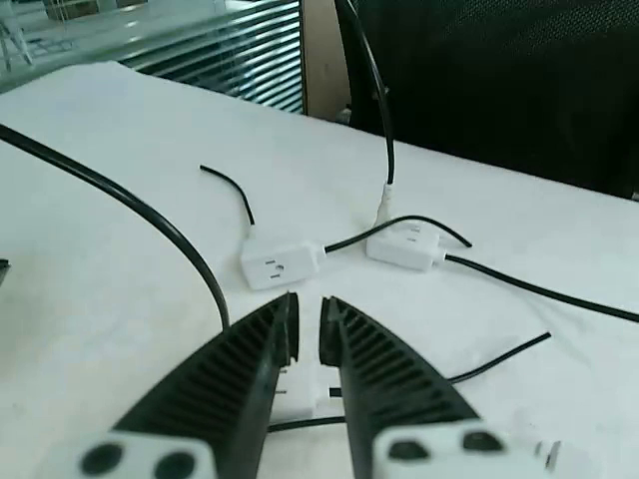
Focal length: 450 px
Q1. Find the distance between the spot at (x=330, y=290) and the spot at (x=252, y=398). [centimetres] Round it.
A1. Roughly 23 centimeters

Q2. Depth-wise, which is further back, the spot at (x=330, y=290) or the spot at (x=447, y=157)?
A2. The spot at (x=447, y=157)

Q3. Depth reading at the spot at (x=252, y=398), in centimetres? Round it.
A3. Roughly 9 centimeters

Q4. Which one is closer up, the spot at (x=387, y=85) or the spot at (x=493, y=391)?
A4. The spot at (x=493, y=391)

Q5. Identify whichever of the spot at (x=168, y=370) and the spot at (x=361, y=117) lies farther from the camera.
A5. The spot at (x=361, y=117)

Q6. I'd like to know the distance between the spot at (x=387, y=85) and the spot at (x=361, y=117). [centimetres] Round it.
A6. Roughly 8 centimeters

